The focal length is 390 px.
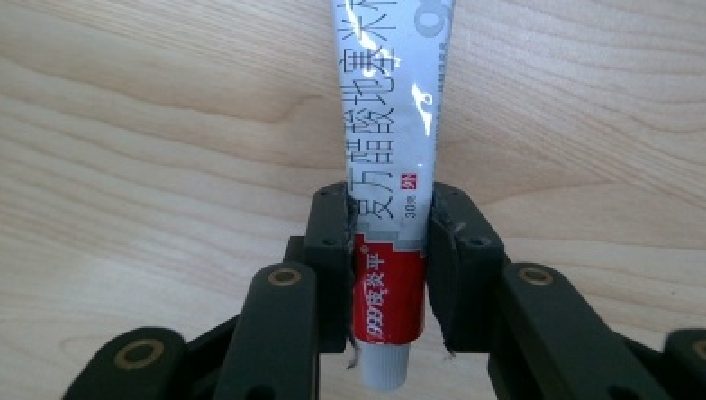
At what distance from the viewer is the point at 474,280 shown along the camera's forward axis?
76 mm

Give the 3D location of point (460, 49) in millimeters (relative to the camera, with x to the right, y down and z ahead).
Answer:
(35, -50, 128)

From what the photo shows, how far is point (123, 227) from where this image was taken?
0.490 feet

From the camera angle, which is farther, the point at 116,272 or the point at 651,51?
the point at 116,272

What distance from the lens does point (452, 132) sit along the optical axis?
0.14 meters

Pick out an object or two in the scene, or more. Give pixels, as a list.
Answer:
- slim ointment tube (389, 141)

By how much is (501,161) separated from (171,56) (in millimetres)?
119

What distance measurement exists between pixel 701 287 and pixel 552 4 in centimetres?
12.1

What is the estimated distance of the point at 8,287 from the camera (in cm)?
15.8

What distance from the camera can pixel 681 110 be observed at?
13.0 cm

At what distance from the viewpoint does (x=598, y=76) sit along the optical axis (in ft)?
0.42

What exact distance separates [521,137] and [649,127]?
4.4 cm

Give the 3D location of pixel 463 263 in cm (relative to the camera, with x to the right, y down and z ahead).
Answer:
(2.1, 1.2, 7.5)

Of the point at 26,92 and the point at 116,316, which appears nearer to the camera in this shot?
the point at 26,92

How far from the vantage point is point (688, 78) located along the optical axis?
0.13m

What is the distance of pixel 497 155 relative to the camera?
13.7 cm

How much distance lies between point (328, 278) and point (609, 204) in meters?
0.12
